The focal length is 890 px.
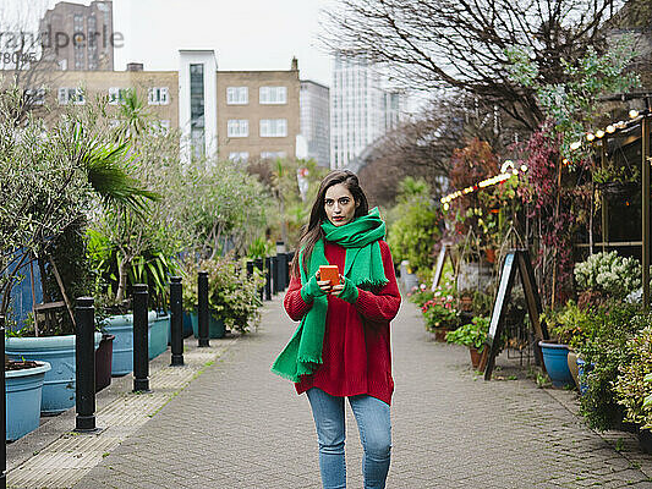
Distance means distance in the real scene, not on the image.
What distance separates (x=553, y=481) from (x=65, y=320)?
5.57m

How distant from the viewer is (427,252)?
25810 millimetres

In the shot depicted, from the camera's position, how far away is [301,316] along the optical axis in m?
4.38

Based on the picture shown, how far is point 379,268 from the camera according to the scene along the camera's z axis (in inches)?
172

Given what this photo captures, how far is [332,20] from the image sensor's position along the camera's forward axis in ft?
44.0

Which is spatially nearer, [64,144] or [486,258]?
[64,144]

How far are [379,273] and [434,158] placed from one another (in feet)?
75.0

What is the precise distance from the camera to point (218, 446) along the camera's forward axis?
6.90 meters

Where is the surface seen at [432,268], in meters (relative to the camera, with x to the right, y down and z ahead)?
(2.98, 0.67, 25.05)

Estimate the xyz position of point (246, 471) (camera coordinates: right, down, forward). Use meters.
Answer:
(-0.54, 1.55, 6.11)

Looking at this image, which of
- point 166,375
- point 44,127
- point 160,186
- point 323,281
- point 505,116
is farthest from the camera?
point 505,116

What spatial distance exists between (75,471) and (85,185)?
3172mm

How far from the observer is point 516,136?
61.1ft

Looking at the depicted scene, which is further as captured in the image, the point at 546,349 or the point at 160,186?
the point at 160,186

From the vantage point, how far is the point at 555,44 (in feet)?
40.9

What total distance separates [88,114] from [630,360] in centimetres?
641

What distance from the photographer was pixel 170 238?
12.6 meters

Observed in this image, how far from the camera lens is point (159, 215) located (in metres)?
12.5

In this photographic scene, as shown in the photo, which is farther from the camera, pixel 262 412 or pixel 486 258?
pixel 486 258

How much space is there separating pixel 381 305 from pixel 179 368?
24.4 ft

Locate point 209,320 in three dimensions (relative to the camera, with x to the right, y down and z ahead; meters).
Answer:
(-1.94, 1.27, 14.86)

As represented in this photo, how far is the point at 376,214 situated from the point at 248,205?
2199cm

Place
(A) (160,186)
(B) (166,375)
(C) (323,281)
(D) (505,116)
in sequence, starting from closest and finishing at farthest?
(C) (323,281), (B) (166,375), (A) (160,186), (D) (505,116)
